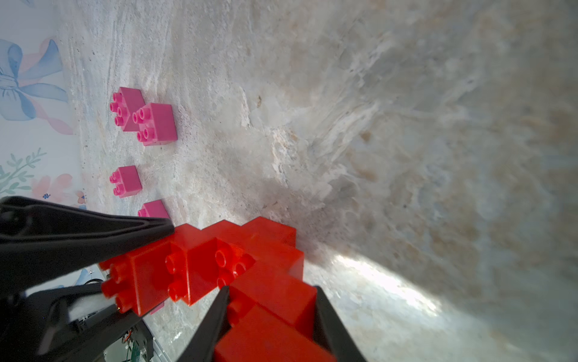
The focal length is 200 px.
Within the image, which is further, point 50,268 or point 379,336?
point 379,336

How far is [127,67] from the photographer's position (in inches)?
9.08

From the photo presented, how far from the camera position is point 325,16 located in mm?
98

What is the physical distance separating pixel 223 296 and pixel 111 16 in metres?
0.315

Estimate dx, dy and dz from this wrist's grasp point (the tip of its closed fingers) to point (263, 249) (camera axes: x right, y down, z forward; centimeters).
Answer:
(-0.8, -1.8, 0.8)

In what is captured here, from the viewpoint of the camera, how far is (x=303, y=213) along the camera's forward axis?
0.125 metres

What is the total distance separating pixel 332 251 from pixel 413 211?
0.047 metres

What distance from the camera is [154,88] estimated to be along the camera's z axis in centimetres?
20.4

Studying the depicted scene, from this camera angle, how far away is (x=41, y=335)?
3.87 inches

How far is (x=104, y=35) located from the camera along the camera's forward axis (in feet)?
0.830

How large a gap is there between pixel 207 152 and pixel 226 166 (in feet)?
0.082

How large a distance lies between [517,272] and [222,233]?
0.129 metres

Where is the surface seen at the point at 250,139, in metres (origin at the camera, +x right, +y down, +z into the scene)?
(-0.018, -0.027, 0.140)

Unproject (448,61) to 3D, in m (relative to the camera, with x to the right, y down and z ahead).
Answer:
(0.064, -0.042, 0.076)

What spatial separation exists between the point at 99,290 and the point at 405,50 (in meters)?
0.200

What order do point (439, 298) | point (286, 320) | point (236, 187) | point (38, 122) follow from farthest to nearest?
point (38, 122)
point (236, 187)
point (439, 298)
point (286, 320)

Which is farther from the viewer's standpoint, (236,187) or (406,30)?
(236,187)

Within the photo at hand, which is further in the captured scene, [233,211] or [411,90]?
[233,211]

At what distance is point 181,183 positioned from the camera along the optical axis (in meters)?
0.206

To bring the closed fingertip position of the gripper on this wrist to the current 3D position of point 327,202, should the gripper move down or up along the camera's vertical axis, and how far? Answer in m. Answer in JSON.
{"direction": "up", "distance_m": 0.039}

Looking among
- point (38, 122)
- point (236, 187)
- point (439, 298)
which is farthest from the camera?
point (38, 122)

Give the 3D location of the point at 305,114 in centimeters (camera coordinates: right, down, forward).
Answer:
(1.6, -3.5, 11.3)

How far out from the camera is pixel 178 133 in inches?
7.57

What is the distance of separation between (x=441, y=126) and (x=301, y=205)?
7.6 cm

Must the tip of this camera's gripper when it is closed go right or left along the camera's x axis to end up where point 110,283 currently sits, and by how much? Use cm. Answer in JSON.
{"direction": "left", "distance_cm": 8.6}

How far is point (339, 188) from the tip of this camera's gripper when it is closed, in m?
0.059

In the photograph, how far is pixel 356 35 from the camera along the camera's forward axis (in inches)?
3.61
